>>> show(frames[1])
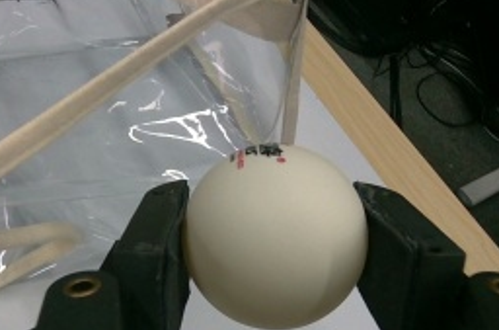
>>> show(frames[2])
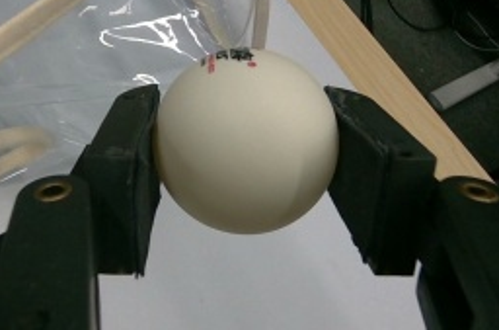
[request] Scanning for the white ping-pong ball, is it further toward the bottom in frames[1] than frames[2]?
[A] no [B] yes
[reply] [B] yes
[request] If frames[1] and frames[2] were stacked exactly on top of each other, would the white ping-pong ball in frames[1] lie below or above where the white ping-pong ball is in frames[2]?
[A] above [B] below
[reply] [B] below
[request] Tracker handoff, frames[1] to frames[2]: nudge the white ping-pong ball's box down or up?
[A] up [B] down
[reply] [A] up
